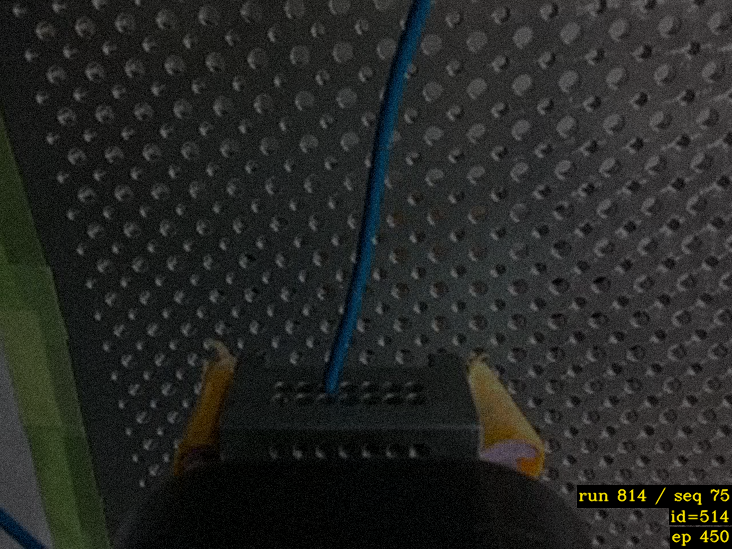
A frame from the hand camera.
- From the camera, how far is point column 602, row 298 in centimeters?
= 35.6
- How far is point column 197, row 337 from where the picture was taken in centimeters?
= 38.6
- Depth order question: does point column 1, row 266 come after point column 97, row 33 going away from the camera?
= Yes.
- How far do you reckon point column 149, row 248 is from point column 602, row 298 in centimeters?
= 23.9
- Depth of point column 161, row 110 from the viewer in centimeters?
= 33.4
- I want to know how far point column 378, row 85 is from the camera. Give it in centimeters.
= 32.2
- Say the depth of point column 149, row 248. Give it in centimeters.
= 36.8
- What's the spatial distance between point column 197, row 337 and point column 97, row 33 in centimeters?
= 16.5
